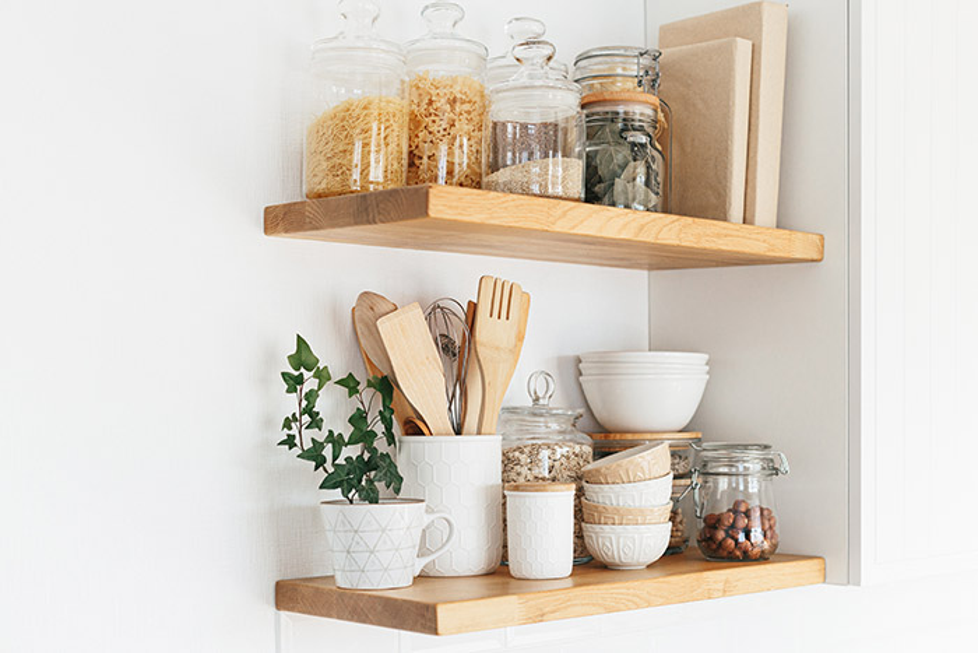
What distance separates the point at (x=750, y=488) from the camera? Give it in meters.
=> 2.18 m
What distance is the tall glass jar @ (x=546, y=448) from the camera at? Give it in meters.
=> 2.07 m
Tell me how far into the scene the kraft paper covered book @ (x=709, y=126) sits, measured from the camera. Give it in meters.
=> 2.22 m
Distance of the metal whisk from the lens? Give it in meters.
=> 2.09 m
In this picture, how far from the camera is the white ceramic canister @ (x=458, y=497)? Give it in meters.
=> 1.99 m
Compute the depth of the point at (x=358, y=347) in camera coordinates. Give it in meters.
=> 2.05 m
